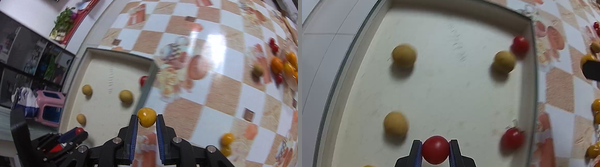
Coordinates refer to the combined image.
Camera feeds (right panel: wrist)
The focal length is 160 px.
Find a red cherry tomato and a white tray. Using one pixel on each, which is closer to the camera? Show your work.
Red cherry tomato: pixel (435, 150), depth ≈ 11.0 cm
White tray: pixel (460, 5), depth ≈ 18.9 cm
Depths: 11.0 < 18.9
Closer to the camera: red cherry tomato
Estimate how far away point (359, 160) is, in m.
0.154
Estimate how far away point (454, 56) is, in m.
0.183
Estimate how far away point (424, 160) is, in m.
0.156
